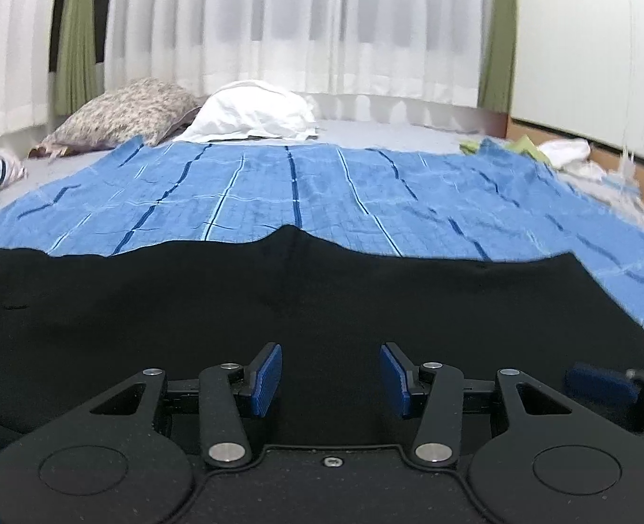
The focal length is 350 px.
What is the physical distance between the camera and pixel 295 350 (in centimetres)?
22.2

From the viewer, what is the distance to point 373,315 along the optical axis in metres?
0.259

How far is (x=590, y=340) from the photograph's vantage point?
0.227 meters

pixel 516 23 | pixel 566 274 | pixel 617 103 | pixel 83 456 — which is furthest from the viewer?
pixel 516 23

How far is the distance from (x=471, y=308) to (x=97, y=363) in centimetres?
28.2

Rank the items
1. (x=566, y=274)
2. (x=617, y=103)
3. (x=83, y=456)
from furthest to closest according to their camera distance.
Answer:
(x=617, y=103) > (x=566, y=274) > (x=83, y=456)

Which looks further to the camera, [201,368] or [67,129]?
[67,129]

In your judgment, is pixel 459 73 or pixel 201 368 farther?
pixel 459 73

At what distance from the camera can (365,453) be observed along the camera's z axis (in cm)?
6.1

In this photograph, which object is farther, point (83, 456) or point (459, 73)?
point (459, 73)

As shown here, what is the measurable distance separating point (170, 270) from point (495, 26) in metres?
1.987

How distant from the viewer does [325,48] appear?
1.484 metres

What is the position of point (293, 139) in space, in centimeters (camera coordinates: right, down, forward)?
(-9.2, -38.3, 106.7)

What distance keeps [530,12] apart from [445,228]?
62.82 inches

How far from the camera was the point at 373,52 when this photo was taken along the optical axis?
152.3cm

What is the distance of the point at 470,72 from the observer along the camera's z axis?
155.7cm

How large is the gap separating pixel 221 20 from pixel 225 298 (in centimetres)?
168.8

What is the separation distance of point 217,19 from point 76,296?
1687 mm

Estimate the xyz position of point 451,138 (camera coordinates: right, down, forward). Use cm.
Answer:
(55.3, -52.9, 138.5)

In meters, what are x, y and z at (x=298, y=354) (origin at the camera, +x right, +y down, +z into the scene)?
(-0.015, 0.058, 0.218)

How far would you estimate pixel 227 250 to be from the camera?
0.957 ft

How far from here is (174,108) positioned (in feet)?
3.933

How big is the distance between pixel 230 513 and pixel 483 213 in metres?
0.538
